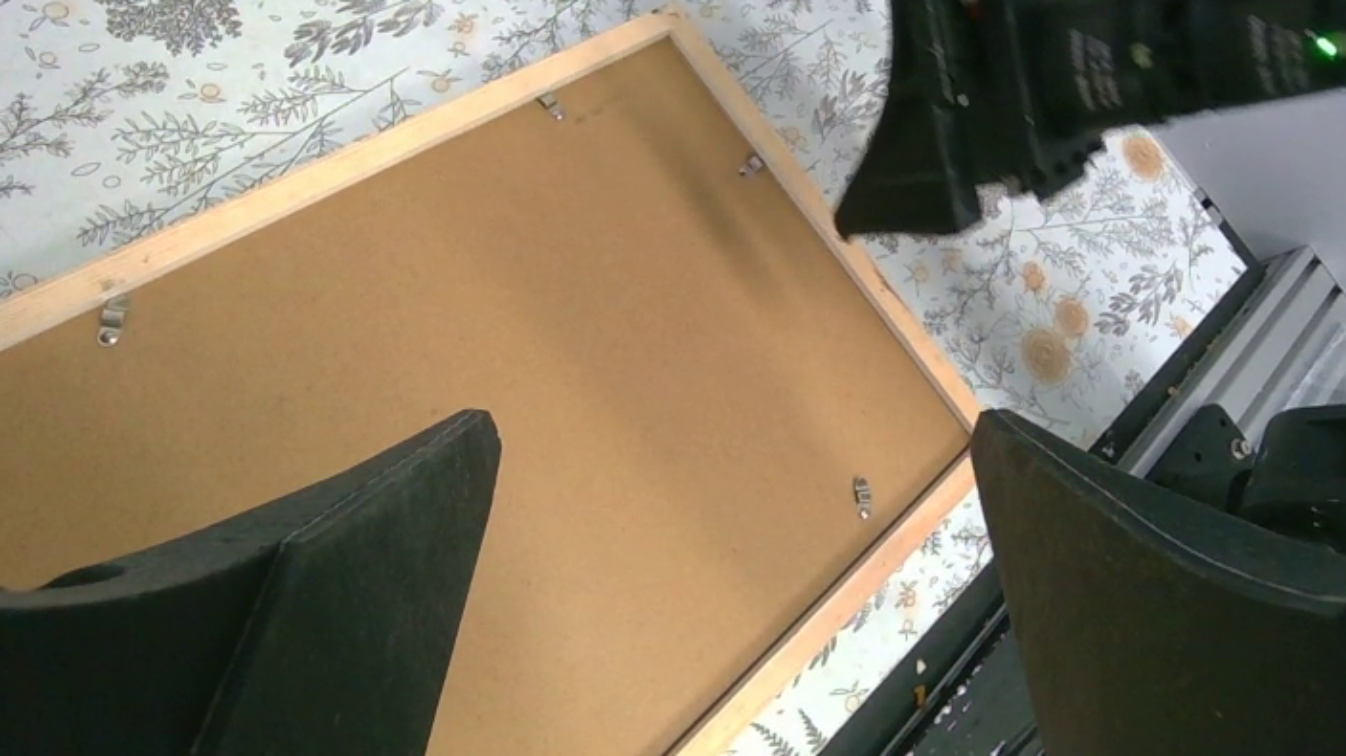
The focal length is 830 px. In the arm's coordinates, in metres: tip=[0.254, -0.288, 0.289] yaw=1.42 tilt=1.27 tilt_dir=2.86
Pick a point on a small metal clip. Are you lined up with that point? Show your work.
Small metal clip: pixel (112, 316)
Spot straight below the gripper: (520, 549)
Error right in the picture ~ -0.182 m
Error up in the picture ~ 0.089 m
Picture right, in the arm's axes = (cos(yaw), sin(yaw)) = (cos(1.42), sin(1.42)) = (0.150, 0.989)
Picture up, in the arm's axes = (-sin(yaw), cos(yaw)) = (-0.989, 0.150)
Move = error right * picture right + error up * picture up = -0.182 * (0.150, 0.989) + 0.089 * (-0.989, 0.150) = (-0.115, -0.167) m
Goal = tip + move = (0.254, -0.288) + (-0.115, -0.167) = (0.139, -0.455) m
Length of the move = sqrt((-0.115)**2 + (-0.167)**2) = 0.203 m
Lined up (within 0.02 m)? 0.203 >= 0.02, so no
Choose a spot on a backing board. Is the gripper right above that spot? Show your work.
Backing board: pixel (558, 278)
Spot straight below the gripper: (520, 549)
Error right in the picture ~ 0.005 m
Error up in the picture ~ 0.137 m
Picture right, in the arm's axes = (cos(yaw), sin(yaw)) = (cos(1.42), sin(1.42)) = (0.150, 0.989)
Picture up, in the arm's axes = (-sin(yaw), cos(yaw)) = (-0.989, 0.150)
Move = error right * picture right + error up * picture up = 0.005 * (0.150, 0.989) + 0.137 * (-0.989, 0.150) = (-0.135, 0.025) m
Goal = tip + move = (0.254, -0.288) + (-0.135, 0.025) = (0.119, -0.263) m
Length of the move = sqrt((-0.135)**2 + 0.025**2) = 0.137 m
Lined up (within 0.02 m)? 0.137 >= 0.02, so no
